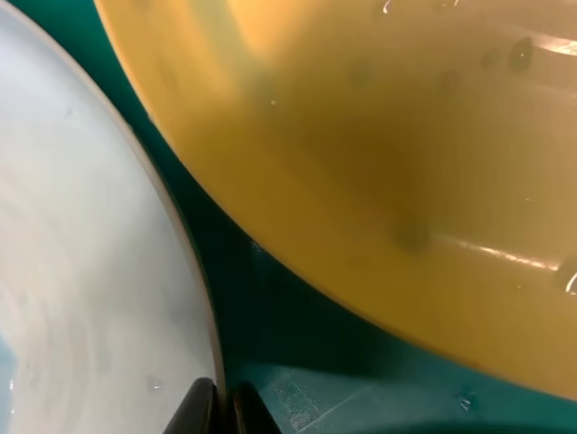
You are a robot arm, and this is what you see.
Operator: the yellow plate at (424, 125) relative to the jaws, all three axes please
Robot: right: 3.7 cm, up: 5.4 cm, forward: 1.3 cm
